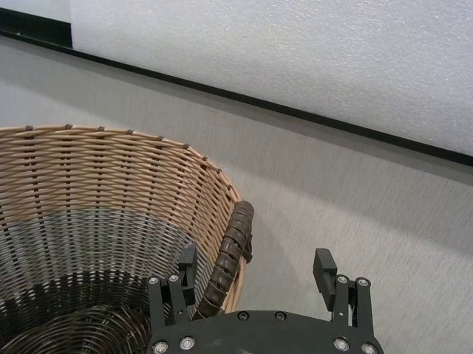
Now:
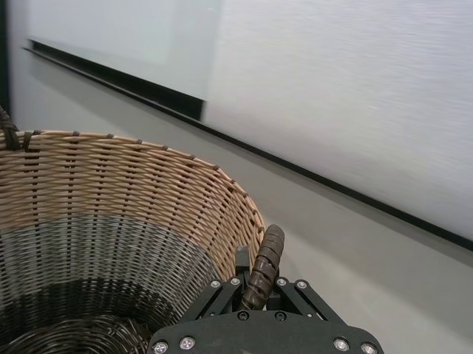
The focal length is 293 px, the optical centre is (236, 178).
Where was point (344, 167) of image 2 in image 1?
[326, 97]
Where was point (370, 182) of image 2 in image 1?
[356, 112]
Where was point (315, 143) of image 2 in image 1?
[292, 73]
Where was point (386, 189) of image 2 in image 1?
[373, 119]
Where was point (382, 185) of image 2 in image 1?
[369, 114]
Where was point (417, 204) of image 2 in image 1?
[409, 132]
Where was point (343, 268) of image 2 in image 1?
[330, 211]
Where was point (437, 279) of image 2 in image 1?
[429, 213]
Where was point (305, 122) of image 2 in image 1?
[280, 49]
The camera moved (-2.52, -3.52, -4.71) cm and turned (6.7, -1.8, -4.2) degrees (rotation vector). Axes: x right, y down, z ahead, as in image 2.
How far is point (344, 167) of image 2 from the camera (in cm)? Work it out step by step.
In image 1: (326, 97)
Lens distortion: small
Corrected for the turn = (326, 97) rotated by (-6.7, 1.8, 4.2) degrees = (338, 139)
Disparity in y = 139 − 167 = -28 px
Pixels from centre = 139 − 178 = -39 px
Depth = (focal length × move down − pixels from centre × move ahead) / disparity = (293 × (-3.52) − (-39) × (-4.71)) / (-28) = (-1031.36 − 183.69) / (-28) = -1215.05 / (-28) = 43.4 cm
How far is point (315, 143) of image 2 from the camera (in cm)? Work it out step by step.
In image 1: (292, 73)
Lens distortion: small
Corrected for the turn = (292, 73) rotated by (-6.7, 1.8, 4.2) degrees = (306, 114)
Disparity in y = 114 − 143 = -29 px
Pixels from centre = 114 − 178 = -64 px
Depth = (focal length × move down − pixels from centre × move ahead) / disparity = (293 × (-3.52) − (-64) × (-4.71)) / (-29) = (-1031.36 − 301.44) / (-29) = -1332.8 / (-29) = 46.0 cm
